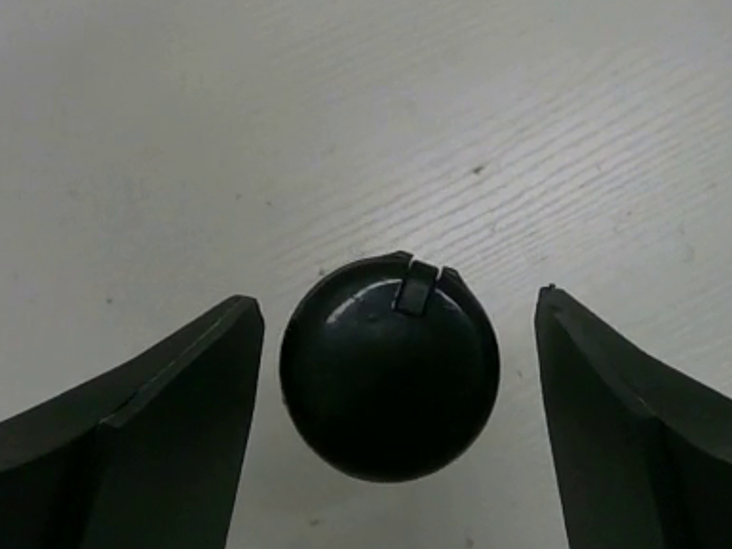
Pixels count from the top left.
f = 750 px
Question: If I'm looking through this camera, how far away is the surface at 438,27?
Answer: 9.8 inches

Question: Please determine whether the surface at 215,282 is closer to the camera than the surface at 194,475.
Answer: no

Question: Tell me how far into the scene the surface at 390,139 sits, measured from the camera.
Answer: 9.7 inches

